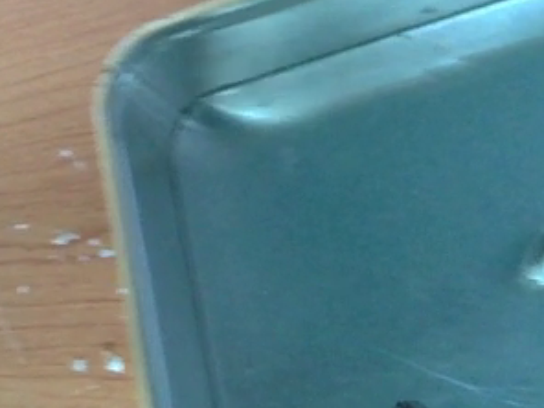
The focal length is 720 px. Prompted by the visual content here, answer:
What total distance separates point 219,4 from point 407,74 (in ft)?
0.209

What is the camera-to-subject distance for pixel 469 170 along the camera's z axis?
0.196 metres

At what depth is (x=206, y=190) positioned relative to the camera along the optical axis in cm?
21.0

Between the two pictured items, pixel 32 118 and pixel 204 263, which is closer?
pixel 204 263

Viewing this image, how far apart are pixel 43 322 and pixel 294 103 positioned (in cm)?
10.2

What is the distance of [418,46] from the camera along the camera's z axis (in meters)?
0.203

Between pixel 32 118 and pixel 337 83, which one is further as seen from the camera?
pixel 32 118

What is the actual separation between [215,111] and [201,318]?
0.198 feet

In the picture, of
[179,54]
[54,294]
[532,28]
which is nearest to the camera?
[179,54]

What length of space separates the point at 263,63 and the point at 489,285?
81 millimetres

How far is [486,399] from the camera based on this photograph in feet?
0.611

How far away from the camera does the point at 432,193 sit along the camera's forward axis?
0.645 feet

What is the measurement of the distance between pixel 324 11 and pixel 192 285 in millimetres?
83

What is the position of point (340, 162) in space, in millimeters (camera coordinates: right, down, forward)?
(18, -11, 203)

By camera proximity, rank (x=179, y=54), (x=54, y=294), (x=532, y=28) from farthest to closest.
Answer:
(x=54, y=294) → (x=532, y=28) → (x=179, y=54)

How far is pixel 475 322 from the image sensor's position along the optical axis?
0.189m

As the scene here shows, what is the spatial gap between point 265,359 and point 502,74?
0.320 ft

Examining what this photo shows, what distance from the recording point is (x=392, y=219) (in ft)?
0.648

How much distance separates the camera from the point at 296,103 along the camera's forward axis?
0.208 meters

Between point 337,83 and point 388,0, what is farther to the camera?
point 337,83

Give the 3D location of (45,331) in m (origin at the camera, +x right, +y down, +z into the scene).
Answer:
(-0.070, 0.040, 0.217)

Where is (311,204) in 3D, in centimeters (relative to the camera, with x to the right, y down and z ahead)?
(1.0, 0.0, 20.3)

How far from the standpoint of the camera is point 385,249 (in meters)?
0.197
